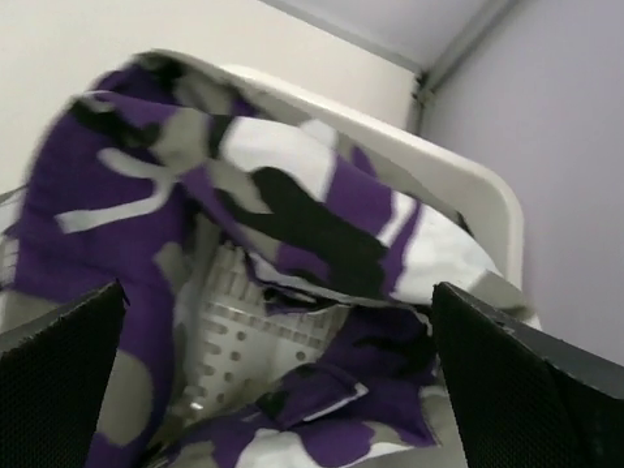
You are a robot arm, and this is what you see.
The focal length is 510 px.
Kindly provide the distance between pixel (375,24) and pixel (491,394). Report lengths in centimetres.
62.9 cm
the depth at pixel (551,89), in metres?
I'd estimate 0.455 m.
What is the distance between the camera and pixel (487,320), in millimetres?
Depth: 118 mm.
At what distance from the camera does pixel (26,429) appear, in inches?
About 3.7 in from the camera.
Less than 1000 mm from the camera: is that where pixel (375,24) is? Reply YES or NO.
YES
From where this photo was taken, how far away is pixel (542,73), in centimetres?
Pixel (542,73) sits about 47.7 cm away.
